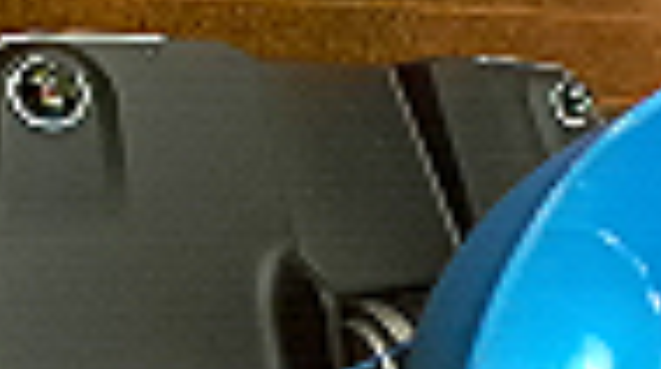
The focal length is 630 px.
> Would you say point <73, 233> sits under 0.23 m away from the camera? Reply YES or NO.
NO.
> Kindly provide the distance between point <233, 73> and point <615, 38>.
Roughly 0.95 m.
> Going by depth from the camera, is point <323, 337> the nearer one relative to point <407, 149>? Reply YES or NO.
YES.
> Point <636, 10> — depth?
Roughly 1.26 m.
> distance camera point <615, 38>
Roughly 1.23 m.
> Find the depth of point <448, 191>.
Roughly 0.63 m.
